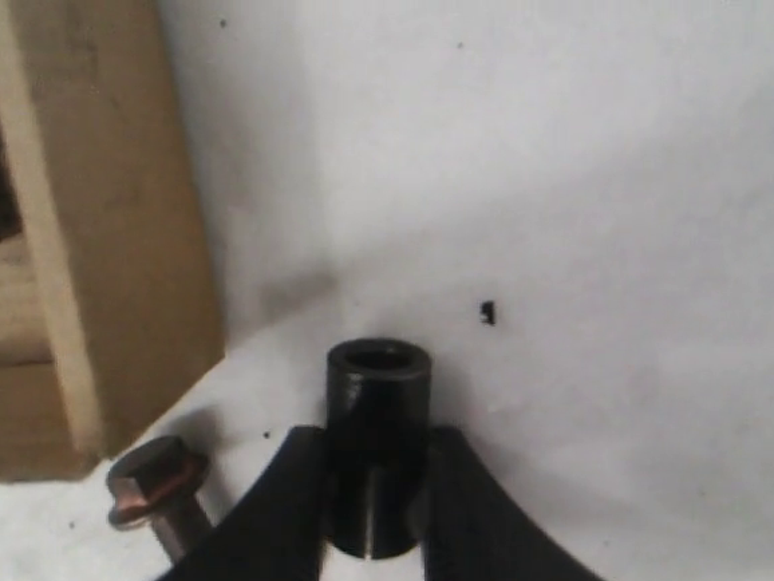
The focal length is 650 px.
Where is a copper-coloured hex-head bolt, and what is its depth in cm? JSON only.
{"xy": [156, 481], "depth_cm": 12.3}
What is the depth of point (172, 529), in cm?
12.7
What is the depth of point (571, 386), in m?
0.115
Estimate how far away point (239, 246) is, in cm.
12.3
